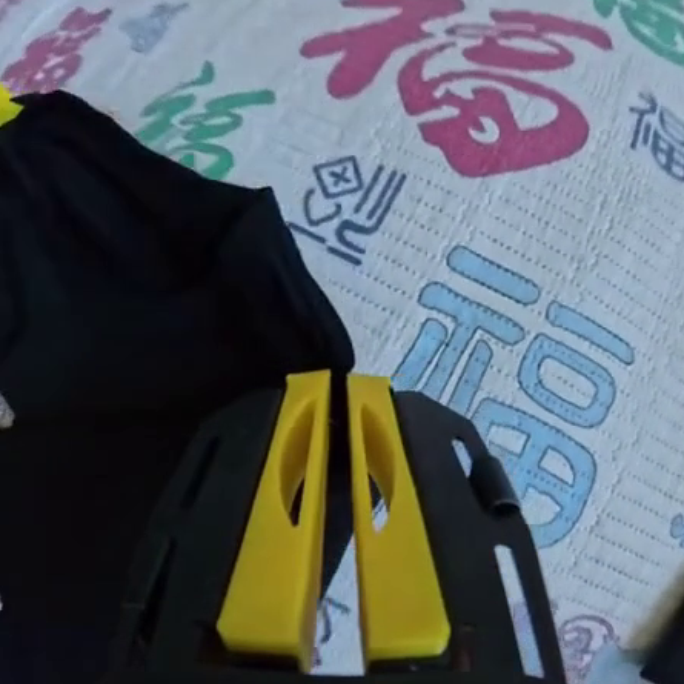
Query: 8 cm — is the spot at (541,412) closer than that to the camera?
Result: No
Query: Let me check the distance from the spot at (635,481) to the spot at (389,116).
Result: 21.3 cm
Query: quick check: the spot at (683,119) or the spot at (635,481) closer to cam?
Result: The spot at (635,481)
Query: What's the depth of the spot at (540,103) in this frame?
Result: 20.1 cm
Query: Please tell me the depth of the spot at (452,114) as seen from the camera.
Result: 20.3 cm
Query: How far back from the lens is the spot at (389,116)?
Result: 20.6 cm
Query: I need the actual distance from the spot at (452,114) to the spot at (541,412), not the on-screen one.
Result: 15.3 cm
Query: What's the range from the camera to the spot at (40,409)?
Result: 20.1 cm
